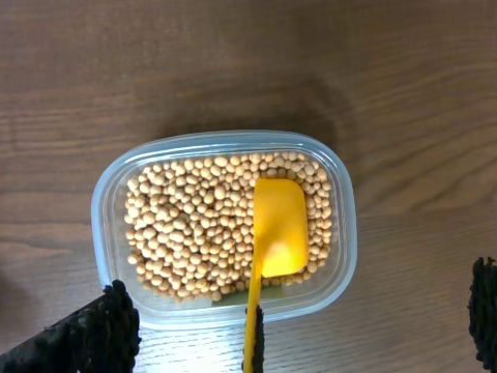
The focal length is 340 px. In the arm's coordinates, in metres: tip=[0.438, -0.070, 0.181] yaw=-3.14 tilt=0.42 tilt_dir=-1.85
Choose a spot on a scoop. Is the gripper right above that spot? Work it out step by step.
Scoop: at (279, 200)
Spot straight below the gripper: (268, 236)
Offset right in the image ≈ 0.007 m
Offset up in the image ≈ 0.022 m
Image right, in the arm's axes = (cos(yaw), sin(yaw)) = (cos(-3.14), sin(-3.14)) = (-1.000, -0.002)
Image up, in the arm's axes = (-sin(yaw), cos(yaw)) = (0.002, -1.000)
Move = offset right · image right + offset up · image up = 0.007 · (-1.000, -0.002) + 0.022 · (0.002, -1.000) = (-0.007, -0.022) m
Target = tip + move = (0.438, -0.070) + (-0.007, -0.022) = (0.431, -0.092) m
Length of the move = √((-0.007)² + (-0.022)²) = 0.023 m
Lined up (within 0.02 m)? 0.023 ≥ 0.02, so no
